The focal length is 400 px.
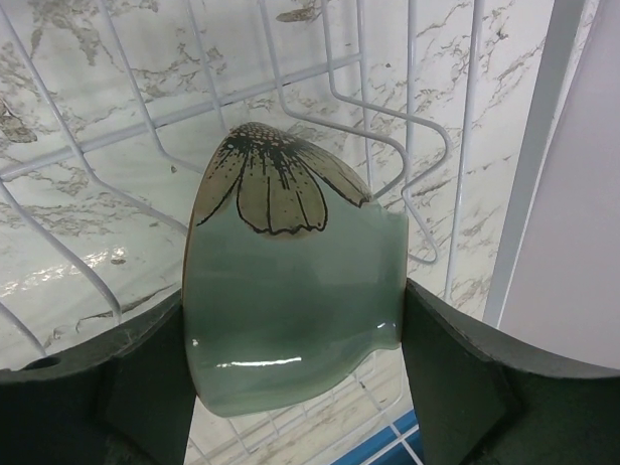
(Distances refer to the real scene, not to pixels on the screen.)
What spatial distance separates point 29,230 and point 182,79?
10.1cm

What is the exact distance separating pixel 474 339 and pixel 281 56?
0.17 metres

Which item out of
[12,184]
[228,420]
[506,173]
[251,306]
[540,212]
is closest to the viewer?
[251,306]

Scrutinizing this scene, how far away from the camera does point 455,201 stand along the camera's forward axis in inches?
13.25

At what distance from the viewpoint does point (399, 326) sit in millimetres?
131

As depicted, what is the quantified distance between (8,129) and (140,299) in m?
0.11

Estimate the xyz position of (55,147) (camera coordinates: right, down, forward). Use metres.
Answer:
(-0.111, -0.037, 0.170)

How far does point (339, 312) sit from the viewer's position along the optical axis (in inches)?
4.67

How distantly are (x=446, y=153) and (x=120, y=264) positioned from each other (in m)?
0.23

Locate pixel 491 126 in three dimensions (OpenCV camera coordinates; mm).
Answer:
(146, -85, 315)

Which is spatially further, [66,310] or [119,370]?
[66,310]

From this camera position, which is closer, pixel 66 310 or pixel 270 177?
pixel 270 177

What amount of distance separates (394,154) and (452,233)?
0.12 m

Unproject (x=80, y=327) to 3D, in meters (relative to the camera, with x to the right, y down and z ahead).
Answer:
(-0.130, 0.054, 0.220)

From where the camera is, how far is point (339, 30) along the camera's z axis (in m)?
0.21

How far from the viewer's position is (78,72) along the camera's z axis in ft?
0.53

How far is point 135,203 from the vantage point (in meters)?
0.20

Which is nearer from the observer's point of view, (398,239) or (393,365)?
(398,239)

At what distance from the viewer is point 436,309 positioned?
10.9 cm

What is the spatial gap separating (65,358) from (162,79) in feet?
0.46

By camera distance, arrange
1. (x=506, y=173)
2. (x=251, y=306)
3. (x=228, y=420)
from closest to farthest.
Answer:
(x=251, y=306) < (x=228, y=420) < (x=506, y=173)

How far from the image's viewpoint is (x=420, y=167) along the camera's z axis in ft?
0.98

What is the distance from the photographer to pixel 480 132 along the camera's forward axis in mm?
313
